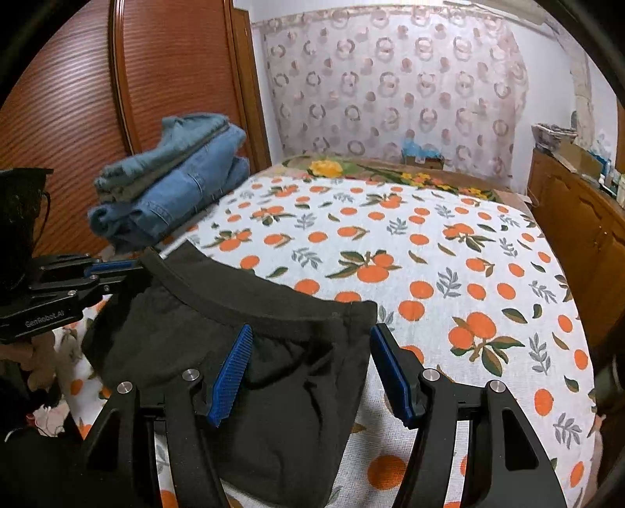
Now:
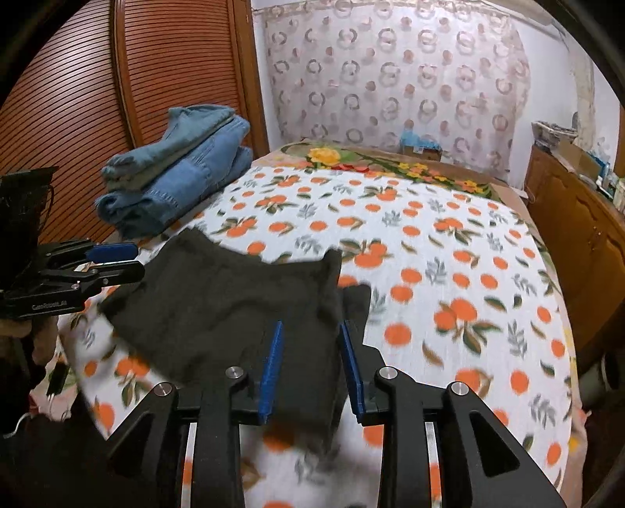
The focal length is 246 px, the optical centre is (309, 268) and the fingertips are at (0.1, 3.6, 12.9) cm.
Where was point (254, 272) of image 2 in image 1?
[246, 287]
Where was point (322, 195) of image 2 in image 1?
[321, 204]
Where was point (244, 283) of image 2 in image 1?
[233, 300]
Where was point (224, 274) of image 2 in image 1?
[214, 289]
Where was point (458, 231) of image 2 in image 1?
[469, 238]
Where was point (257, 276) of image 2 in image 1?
[249, 292]
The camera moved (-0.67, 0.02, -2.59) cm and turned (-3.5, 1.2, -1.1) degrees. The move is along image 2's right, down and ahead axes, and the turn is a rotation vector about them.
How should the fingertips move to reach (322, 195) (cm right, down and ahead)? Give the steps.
Match in image 1: (321, 204)
Lens distortion: small
Without the rotation = (321, 204) rotated by (3.5, -1.2, 1.1) degrees = (317, 188)
Disparity in y = 188 − 195 = -7 px, too small to triangulate
Depth by eye ≈ 35.5 cm
Right of the camera ≈ 1.8 cm
Down from the camera ≈ -10.8 cm
From the fingertips = (right, down, depth) − fingertips = (1.8, -10.8, 35.5) − (0.1, 3.6, 12.9) = (1.7, -14.4, 22.6) cm
Between the fingers? no
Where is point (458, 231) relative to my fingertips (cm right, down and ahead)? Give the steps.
Match in image 1: (469, 238)
Lens distortion: too large to triangulate
Depth by eye ≈ 26.5 cm
Right of the camera ≈ 18.6 cm
Down from the camera ≈ -4.6 cm
From the fingertips = (right, down, depth) − fingertips = (18.6, -4.6, 26.5) − (0.1, 3.6, 12.9) = (18.5, -8.2, 13.6) cm
Between the fingers? no
